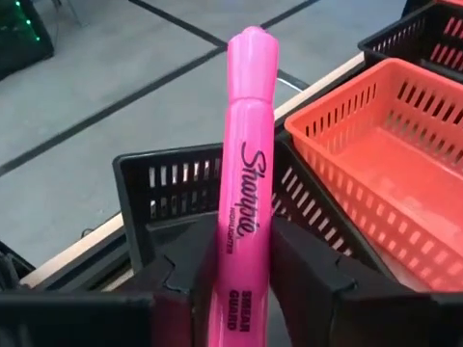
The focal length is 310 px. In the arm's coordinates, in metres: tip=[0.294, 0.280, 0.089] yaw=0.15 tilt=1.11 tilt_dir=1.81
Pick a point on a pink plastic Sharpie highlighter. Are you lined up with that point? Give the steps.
Pink plastic Sharpie highlighter: pixel (237, 318)
Where the gripper would land if lowered vertically: (244, 230)
Offset right in the picture ≈ -0.003 m
Offset up in the picture ≈ -0.029 m
Picture right, in the arm's axes = (cos(yaw), sin(yaw)) = (cos(0.15), sin(0.15)) = (0.989, 0.149)
Picture up, in the arm's axes = (-sin(yaw), cos(yaw)) = (-0.149, 0.989)
Move = offset right × picture right + offset up × picture up = -0.003 × (0.989, 0.149) + (-0.029) × (-0.149, 0.989) = (0.001, -0.029) m
New position = tip + move = (0.294, 0.280) + (0.001, -0.029) = (0.295, 0.251) m
Distance to move = √(0.001² + (-0.029)²) = 0.029 m
Lined up (within 0.02 m)? 0.029 ≥ 0.02, so no
